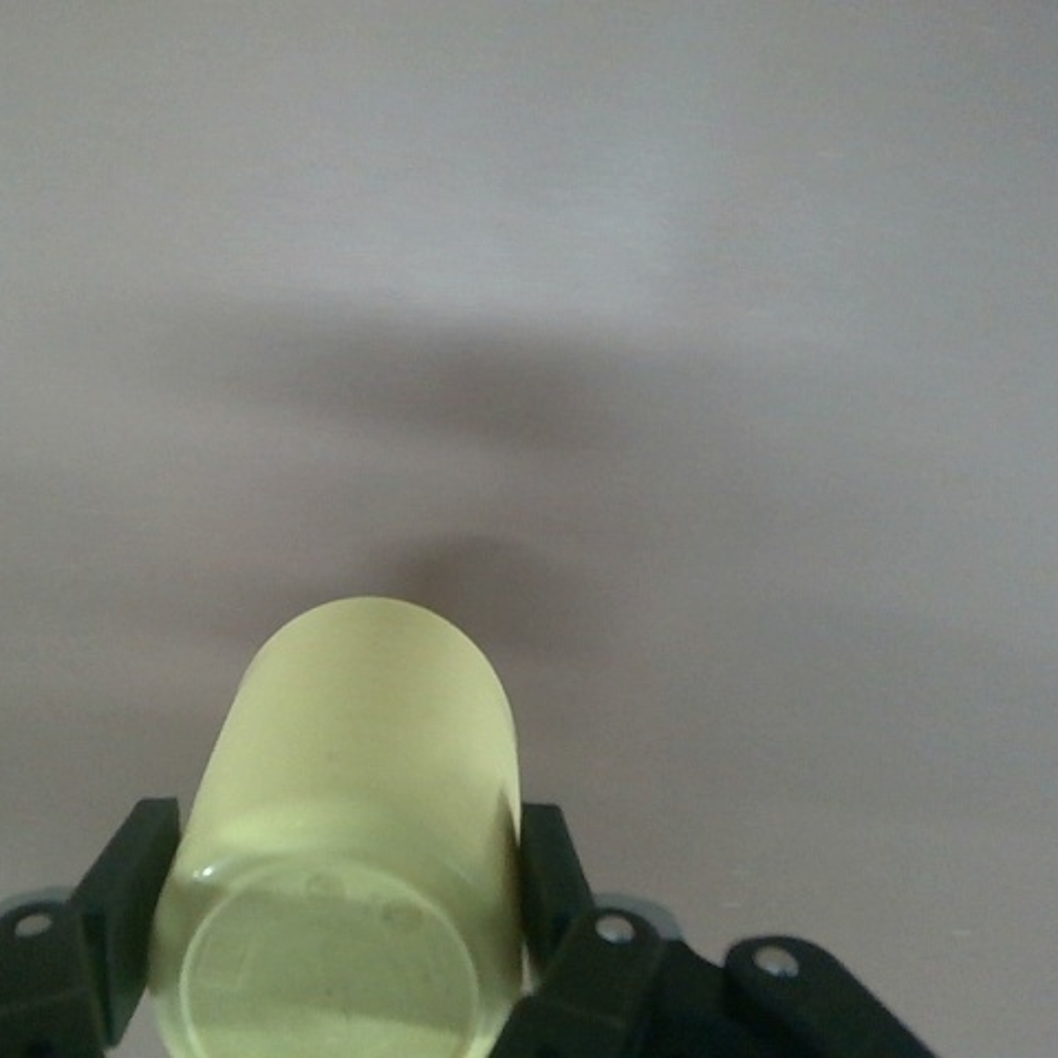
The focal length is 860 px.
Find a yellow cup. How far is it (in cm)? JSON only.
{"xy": [340, 909], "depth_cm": 11.8}
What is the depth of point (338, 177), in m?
0.29
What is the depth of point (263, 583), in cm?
32.9
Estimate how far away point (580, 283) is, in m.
0.29
